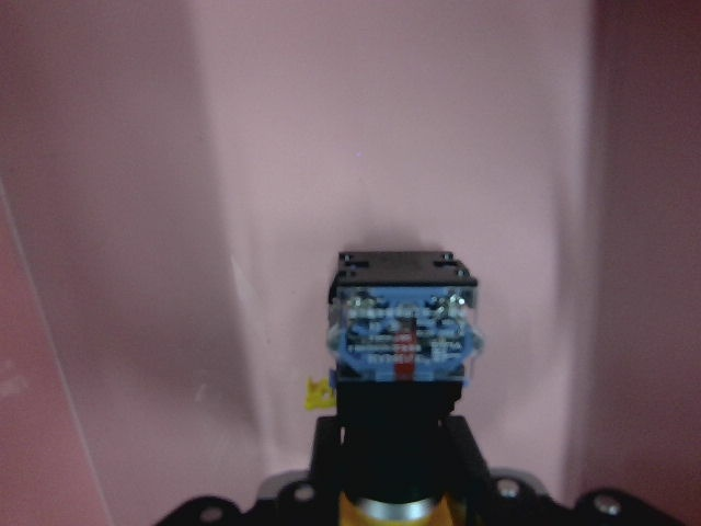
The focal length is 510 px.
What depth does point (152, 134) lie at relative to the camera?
5.14 inches

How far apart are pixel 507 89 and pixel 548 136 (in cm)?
1.7

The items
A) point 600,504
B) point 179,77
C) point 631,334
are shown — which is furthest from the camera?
point 631,334

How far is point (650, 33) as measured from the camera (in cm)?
12.6

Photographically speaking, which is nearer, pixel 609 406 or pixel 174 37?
pixel 174 37

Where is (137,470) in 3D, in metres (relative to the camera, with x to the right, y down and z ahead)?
(-0.070, 0.067, 0.165)

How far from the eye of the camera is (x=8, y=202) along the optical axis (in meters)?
0.13

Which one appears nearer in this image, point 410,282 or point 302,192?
point 410,282

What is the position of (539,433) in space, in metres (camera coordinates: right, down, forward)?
(0.061, 0.055, 0.167)

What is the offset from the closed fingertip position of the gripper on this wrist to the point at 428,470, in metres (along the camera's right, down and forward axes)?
(0.007, -0.005, -0.031)

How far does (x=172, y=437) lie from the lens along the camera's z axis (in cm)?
16.1

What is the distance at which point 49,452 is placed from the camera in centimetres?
14.8

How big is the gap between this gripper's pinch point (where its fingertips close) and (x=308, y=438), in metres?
0.03

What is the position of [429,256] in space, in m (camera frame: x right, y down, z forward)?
(0.021, -0.002, 0.136)

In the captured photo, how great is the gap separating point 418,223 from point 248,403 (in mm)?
77

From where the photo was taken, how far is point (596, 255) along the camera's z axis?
14.6 cm

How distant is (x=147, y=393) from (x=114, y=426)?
0.02 meters

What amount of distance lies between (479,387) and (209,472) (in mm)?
92

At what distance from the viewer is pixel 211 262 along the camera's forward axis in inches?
5.64

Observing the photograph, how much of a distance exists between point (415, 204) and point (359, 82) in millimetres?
35

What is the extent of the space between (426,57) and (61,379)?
139mm

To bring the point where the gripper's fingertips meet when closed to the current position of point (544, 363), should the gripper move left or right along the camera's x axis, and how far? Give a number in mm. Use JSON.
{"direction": "right", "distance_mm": 48}

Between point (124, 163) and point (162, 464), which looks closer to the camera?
point (124, 163)

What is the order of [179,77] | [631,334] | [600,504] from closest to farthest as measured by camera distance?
[600,504]
[179,77]
[631,334]

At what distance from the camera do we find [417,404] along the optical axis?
0.12 meters

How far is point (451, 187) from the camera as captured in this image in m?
0.14

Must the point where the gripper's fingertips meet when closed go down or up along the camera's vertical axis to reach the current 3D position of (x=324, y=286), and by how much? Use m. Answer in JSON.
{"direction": "up", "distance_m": 0.051}
